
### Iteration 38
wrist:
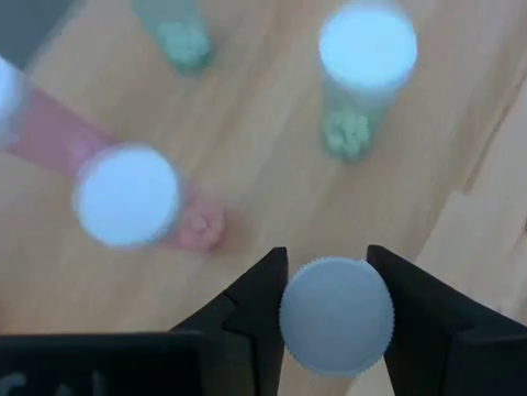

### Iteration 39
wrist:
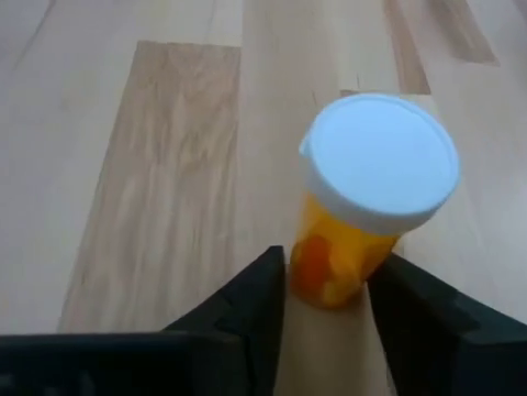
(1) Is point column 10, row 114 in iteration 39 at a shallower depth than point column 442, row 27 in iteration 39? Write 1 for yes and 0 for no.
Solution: 1
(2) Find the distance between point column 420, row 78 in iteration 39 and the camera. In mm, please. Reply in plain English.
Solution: Roughly 162 mm from the viewpoint.
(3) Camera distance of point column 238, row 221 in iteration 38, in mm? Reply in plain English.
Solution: I'd say 150 mm.
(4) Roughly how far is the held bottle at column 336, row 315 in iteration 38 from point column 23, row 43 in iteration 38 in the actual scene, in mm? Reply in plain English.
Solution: I get 1636 mm.
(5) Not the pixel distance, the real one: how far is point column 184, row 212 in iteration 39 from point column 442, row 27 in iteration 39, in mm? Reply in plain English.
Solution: It comes to 170 mm.
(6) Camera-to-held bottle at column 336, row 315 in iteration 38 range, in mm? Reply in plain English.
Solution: About 78 mm from the camera.
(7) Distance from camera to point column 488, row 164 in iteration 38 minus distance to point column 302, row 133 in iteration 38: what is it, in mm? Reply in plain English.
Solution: Around 129 mm deeper.
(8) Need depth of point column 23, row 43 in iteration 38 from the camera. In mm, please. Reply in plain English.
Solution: Roughly 1339 mm from the viewpoint.
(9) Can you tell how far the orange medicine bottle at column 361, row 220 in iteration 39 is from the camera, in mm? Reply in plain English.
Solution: Close to 55 mm.
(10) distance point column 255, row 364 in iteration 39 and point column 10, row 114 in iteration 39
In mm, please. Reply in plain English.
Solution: Somewhere around 133 mm.
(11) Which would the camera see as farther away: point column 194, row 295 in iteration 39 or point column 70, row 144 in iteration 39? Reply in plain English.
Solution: Point column 70, row 144 in iteration 39 lies farther out.
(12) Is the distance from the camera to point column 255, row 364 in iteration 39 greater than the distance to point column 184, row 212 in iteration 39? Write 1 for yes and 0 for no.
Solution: 0
